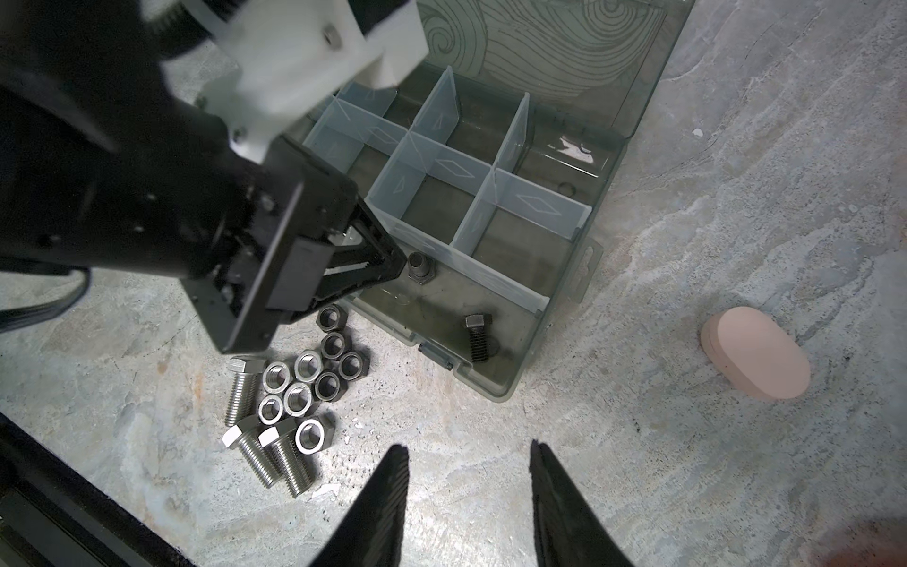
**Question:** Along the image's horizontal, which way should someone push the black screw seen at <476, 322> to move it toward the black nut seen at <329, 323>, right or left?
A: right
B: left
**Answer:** B: left

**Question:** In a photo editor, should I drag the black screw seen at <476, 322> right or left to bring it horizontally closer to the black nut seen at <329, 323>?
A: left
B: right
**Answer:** A: left

